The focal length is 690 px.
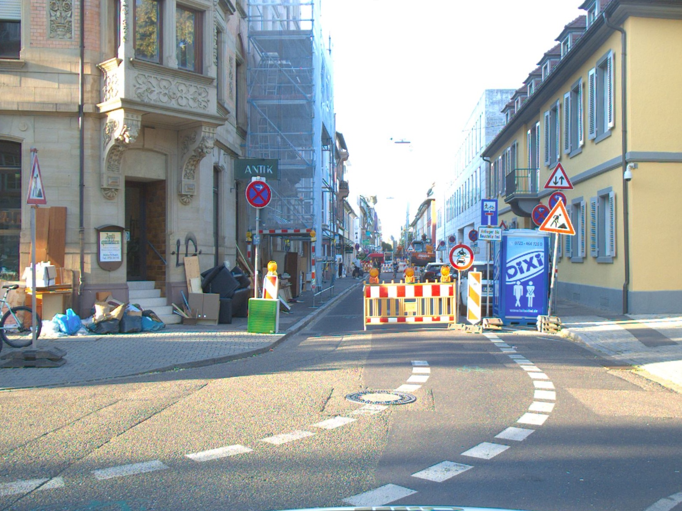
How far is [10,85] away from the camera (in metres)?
15.0

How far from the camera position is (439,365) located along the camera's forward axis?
10163mm

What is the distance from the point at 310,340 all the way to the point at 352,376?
16.2ft

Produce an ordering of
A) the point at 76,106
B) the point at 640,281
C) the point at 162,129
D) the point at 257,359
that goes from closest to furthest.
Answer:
the point at 257,359 → the point at 76,106 → the point at 162,129 → the point at 640,281

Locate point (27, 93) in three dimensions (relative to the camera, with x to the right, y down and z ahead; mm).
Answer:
(-6673, -3309, 14984)

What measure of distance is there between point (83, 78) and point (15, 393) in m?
8.57

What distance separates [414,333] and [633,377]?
5.98 meters

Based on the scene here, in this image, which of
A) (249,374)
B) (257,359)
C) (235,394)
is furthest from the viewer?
(257,359)

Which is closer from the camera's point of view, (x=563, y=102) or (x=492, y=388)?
(x=492, y=388)

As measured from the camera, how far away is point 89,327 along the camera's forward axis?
571 inches

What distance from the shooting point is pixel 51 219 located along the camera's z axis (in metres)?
15.0

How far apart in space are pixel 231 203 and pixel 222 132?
211 centimetres

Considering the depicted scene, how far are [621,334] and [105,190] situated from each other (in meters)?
11.3

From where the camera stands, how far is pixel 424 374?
9.20m

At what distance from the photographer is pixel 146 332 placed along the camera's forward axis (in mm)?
14273

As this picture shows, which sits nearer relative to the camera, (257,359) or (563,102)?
(257,359)

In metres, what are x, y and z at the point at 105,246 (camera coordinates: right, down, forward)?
(-5.16, -0.19, 15.33)

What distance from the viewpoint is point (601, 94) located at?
20791mm

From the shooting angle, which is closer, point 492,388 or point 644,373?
point 492,388

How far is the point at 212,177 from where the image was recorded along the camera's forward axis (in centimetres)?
1821

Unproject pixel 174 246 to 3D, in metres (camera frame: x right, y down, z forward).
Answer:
(-3.96, -0.20, 16.62)

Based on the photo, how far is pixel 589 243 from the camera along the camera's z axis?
72.2 ft

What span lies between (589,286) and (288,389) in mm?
16245
